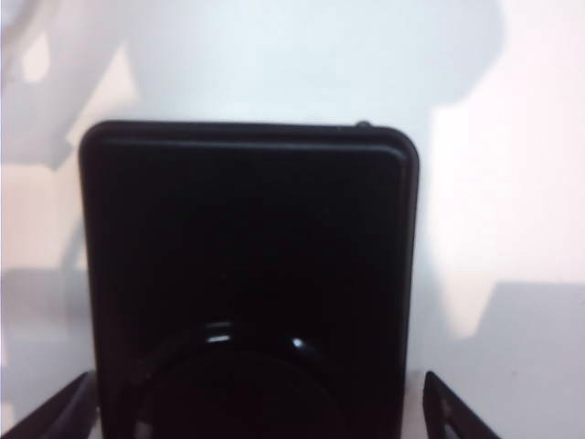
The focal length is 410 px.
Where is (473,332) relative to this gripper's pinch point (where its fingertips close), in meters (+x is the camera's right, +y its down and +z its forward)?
(0.053, -0.008, 0.009)

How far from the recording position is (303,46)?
9.3 cm

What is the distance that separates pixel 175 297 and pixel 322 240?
32 mm

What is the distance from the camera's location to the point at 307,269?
8.2cm

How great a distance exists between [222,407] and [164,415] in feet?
0.043

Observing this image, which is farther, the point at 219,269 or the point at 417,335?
the point at 417,335

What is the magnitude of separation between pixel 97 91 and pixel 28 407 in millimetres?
89

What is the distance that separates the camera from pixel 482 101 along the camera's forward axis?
3.68 inches

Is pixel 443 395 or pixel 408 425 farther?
pixel 408 425

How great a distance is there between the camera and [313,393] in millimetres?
84

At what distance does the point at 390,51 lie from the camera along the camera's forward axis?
3.63 inches

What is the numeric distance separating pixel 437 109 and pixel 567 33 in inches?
1.23

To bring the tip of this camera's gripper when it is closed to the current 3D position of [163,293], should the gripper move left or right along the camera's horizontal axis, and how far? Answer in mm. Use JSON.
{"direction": "left", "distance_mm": 19}

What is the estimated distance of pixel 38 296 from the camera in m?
0.108

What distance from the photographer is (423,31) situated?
9.1 cm

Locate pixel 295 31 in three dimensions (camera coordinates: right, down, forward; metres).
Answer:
(0.000, -0.041, 0.092)

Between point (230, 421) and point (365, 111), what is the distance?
0.072 m

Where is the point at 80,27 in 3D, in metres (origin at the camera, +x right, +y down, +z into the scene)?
(-0.049, -0.043, 0.094)

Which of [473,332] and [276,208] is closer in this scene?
[276,208]

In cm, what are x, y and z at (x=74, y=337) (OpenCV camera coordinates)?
(-5.9, 3.2, 11.0)

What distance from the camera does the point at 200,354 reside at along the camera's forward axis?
0.271 ft

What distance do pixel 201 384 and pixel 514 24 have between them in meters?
0.100

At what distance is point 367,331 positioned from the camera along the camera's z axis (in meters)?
0.086

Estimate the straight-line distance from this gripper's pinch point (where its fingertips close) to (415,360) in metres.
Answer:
0.041
